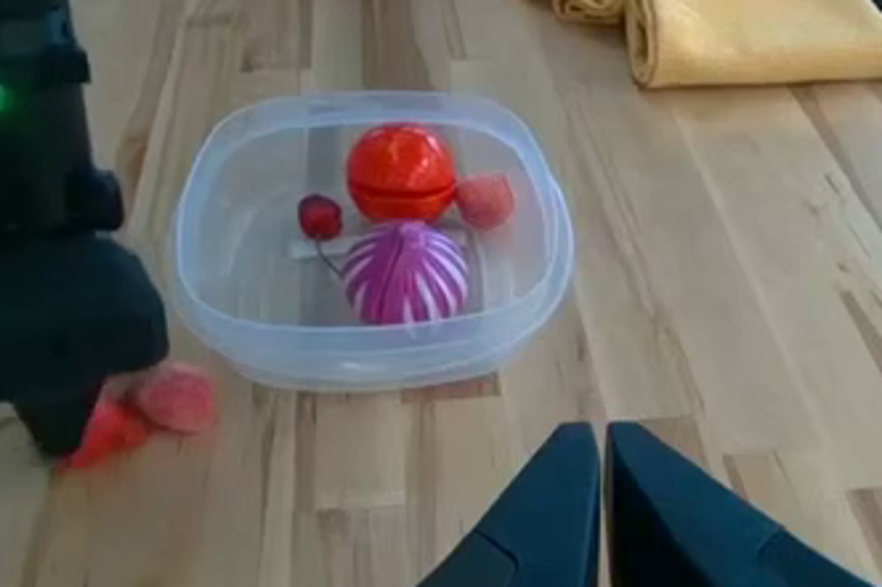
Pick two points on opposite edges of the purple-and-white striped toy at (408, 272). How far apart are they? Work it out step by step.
Actual span ≈ 5.5 cm
Endpoints: (344, 272), (466, 272)
Span in pixels = 466 − 344 = 122 px
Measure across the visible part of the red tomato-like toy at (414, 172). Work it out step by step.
Actual span ≈ 5.1 cm
Endpoints: (349, 172), (452, 172)
Span in pixels = 452 − 349 = 103 px
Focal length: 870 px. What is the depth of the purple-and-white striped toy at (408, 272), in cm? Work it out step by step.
Depth = focal length × actual span / span in pixels = 870 × 5.5 / 122 = 39.2 cm
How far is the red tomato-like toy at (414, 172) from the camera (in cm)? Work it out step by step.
Depth = focal length × actual span / span in pixels = 870 × 5.1 / 103 = 43.1 cm
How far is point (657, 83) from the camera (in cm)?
55.5
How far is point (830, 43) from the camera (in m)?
0.571
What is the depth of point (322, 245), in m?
0.435
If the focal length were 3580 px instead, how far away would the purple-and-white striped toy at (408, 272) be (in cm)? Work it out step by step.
Depth = focal length × actual span / span in pixels = 3580 × 5.5 / 122 = 161.4 cm
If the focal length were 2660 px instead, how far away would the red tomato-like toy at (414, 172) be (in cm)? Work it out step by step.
Depth = focal length × actual span / span in pixels = 2660 × 5.1 / 103 = 131.7 cm
